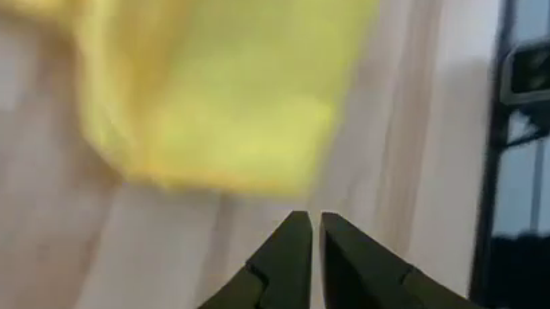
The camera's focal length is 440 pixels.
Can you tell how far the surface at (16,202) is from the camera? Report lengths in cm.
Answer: roughly 14.6 centimeters
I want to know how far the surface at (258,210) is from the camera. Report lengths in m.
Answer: roughly 0.198 meters
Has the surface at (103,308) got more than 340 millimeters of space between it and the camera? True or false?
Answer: false
